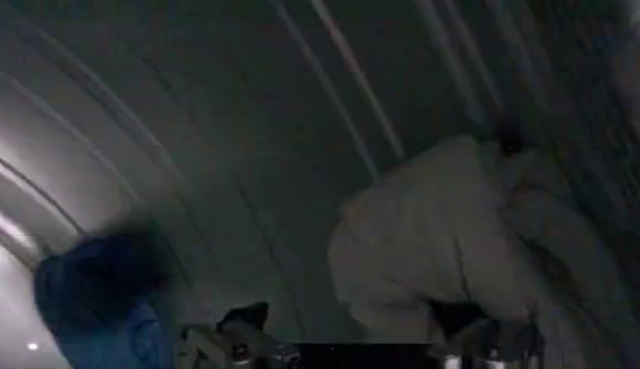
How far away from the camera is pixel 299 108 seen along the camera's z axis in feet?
0.692

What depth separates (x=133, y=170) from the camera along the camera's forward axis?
0.791 ft

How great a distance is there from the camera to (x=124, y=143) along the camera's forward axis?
23.7 centimetres

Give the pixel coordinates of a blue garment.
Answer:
[103, 317]

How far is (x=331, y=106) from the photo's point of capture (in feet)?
0.680

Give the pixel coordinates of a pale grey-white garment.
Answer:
(444, 237)

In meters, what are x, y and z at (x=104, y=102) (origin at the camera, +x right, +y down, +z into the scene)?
(-0.132, -0.050, 0.233)

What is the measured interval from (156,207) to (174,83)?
0.081 metres

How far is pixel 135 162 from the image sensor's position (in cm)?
23.9

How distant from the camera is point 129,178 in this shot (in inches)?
9.57

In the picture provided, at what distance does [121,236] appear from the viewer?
0.254 m

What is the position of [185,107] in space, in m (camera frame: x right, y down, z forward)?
(-0.079, -0.046, 0.224)

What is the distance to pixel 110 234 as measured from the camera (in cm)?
25.4

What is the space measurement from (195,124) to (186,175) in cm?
3.3

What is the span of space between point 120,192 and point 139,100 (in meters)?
0.063
